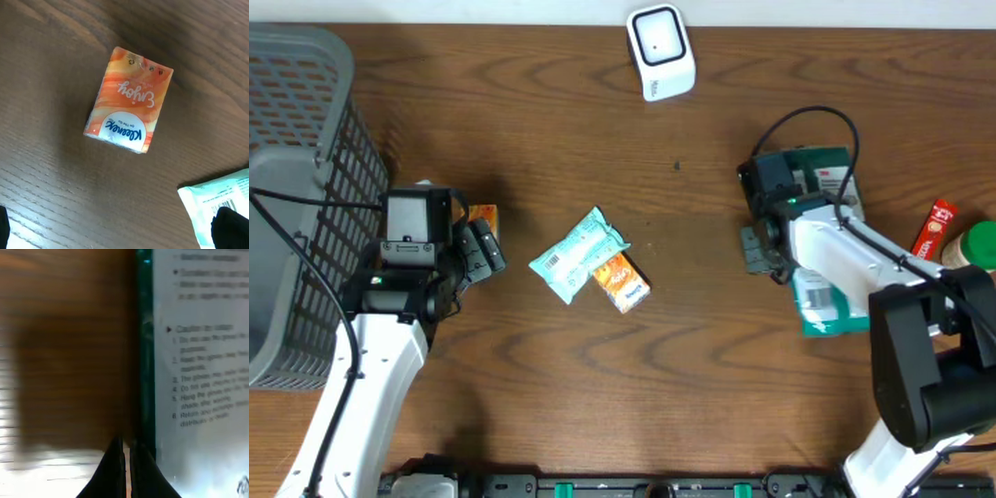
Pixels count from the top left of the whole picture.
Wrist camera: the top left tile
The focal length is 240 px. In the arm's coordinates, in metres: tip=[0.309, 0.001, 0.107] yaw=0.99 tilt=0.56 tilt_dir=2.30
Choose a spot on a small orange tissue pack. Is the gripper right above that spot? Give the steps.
Small orange tissue pack: at (128, 100)
Spot straight below the gripper: (85, 184)
Offset right in the image: about 0.031 m
Offset up in the image: about 0.069 m
Image right, in the arm's axes = (cos(yaw), sin(yaw)) = (cos(0.99), sin(0.99)) = (0.549, 0.836)
Image up, in the arm's axes = (-sin(yaw), cos(yaw)) = (-0.836, 0.549)
Move = offset right * image right + offset up * image up = 0.031 * (0.549, 0.836) + 0.069 * (-0.836, 0.549) = (-0.041, 0.064) m
New position = tip + move = (0.309, 0.001) + (-0.041, 0.064) = (0.268, 0.065) m
Distance to move = sqrt((-0.041)^2 + 0.064^2) = 0.076 m
Lined up (within 0.02 m)? 0.076 >= 0.02, so no
